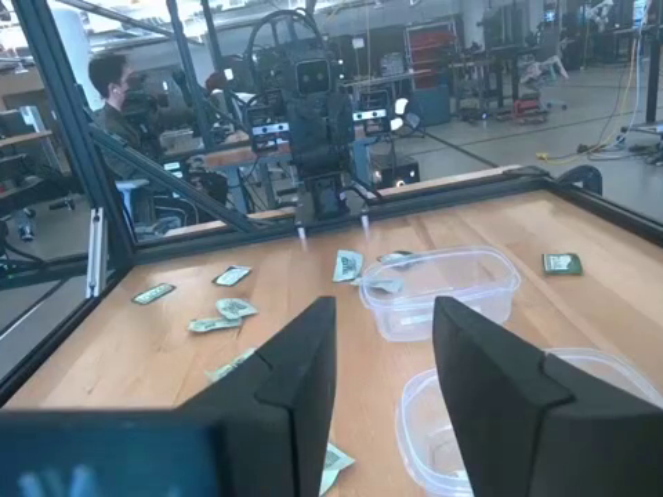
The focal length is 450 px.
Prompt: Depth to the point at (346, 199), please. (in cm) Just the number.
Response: 77.9

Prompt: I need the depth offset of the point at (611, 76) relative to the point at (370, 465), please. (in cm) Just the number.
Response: 392.2

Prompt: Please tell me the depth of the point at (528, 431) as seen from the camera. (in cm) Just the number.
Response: 6.6

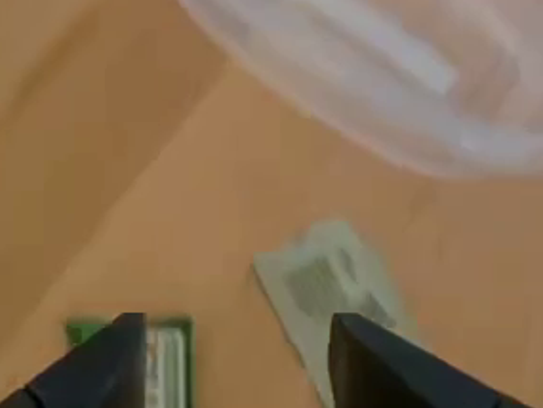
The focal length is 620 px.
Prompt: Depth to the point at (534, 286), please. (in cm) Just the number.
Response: 20.9

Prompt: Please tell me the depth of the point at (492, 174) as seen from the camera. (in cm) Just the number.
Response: 21.8

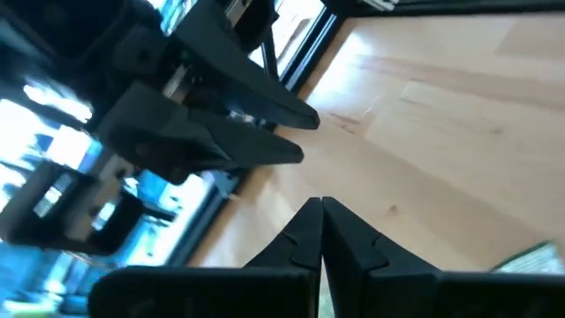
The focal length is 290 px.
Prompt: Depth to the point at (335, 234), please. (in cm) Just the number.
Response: 7.9

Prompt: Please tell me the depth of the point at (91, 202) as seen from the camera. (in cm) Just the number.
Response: 14.0

